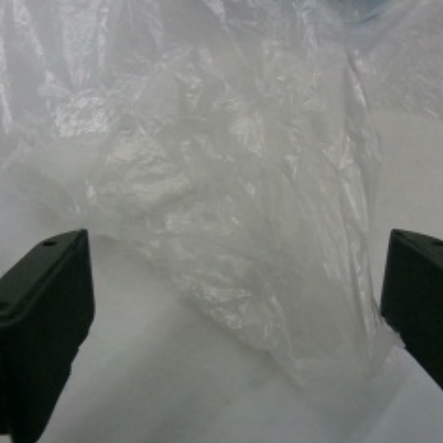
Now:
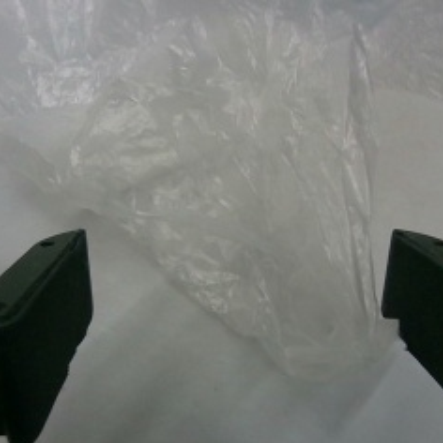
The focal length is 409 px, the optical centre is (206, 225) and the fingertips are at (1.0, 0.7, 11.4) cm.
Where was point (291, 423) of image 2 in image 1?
[302, 434]
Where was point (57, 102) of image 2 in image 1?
[74, 131]
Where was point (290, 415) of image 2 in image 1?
[301, 427]
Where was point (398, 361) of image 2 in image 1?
[410, 378]
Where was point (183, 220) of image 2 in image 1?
[195, 239]
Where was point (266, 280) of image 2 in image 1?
[277, 296]
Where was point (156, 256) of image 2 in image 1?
[171, 276]
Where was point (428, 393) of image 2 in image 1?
[434, 406]
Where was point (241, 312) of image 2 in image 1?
[253, 327]
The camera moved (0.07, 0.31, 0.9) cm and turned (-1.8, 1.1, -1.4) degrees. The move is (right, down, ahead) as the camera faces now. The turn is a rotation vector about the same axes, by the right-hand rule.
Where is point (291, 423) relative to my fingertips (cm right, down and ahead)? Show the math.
Match in image 1: (302, 434)
Lens distortion: small
With the camera's turn undone = (302, 434) rotated by (1.8, -1.1, 1.4) degrees = (287, 419)
Parallax in x = 287 - 291 = -4 px, too small to triangulate
Estimated depth ≈ 11.9 cm
Right of the camera = (x - centre x) × depth / focal length = (291 - 206) × 11.9 / 409 = 2.5 cm
Down from the camera = (y - centre y) × depth / focal length = (423 - 225) × 11.9 / 409 = 5.8 cm
Offset = (right, down, depth) - fingertips = (2.5, 5.8, 11.9) - (1.0, 0.7, 11.4) = (1.5, 5.1, 0.5) cm
Is that point where the fingertips would close? no
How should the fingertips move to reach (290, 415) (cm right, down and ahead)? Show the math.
Match in image 1: (301, 427)
Lens distortion: small
With the camera's turn undone = (301, 427) rotated by (1.8, -1.1, 1.4) degrees = (287, 413)
Parallax in x = 287 - 290 = -3 px, too small to triangulate
Estimated depth ≈ 12.0 cm
Right of the camera = (x - centre x) × depth / focal length = (290 - 206) × 12.0 / 409 = 2.5 cm
Down from the camera = (y - centre y) × depth / focal length = (415 - 225) × 12.0 / 409 = 5.6 cm
Offset = (right, down, depth) - fingertips = (2.5, 5.6, 12.0) - (1.0, 0.7, 11.4) = (1.5, 4.9, 0.6) cm
Is that point where the fingertips would close? no
